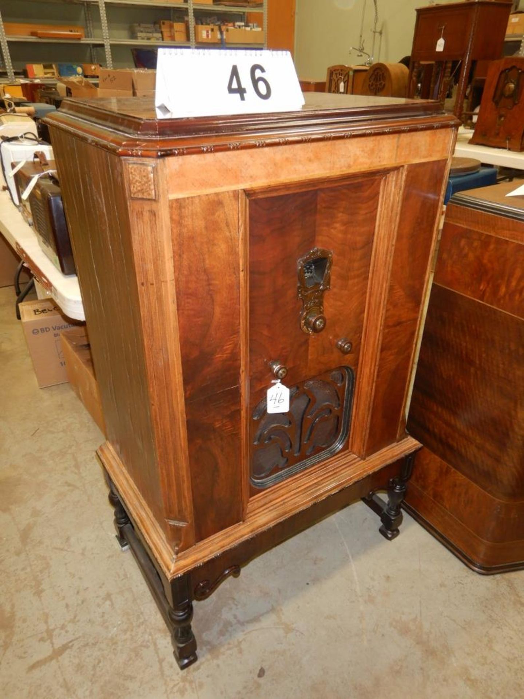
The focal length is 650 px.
In camera coordinates, the spot at pixel x=225, y=313 has a depth of 32 inches.
A string stretched from the spot at pixel x=225, y=313 to the cardboard box at x=82, y=372 would measure 36 inches.
A straight line from the spot at pixel x=173, y=421 to the spot at pixel x=271, y=304 would be 8 inches long.
In this image, the depth of the cardboard box at x=82, y=372 is roughly 64 inches.
Seen from the camera, the spot at pixel x=173, y=421 lies at a depth of 33 inches.
